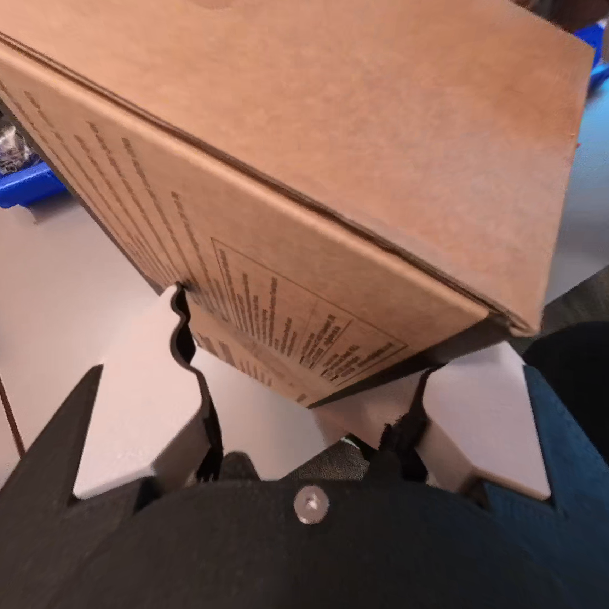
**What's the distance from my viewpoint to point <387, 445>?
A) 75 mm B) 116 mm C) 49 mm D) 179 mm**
D

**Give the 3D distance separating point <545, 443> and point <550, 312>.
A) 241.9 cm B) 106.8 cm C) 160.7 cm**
C

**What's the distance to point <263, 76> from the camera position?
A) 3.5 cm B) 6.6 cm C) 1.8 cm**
B

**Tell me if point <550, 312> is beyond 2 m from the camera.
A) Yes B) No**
B

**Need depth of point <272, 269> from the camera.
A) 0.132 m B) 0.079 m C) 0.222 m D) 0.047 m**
B

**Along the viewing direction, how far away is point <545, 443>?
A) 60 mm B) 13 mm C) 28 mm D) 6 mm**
A

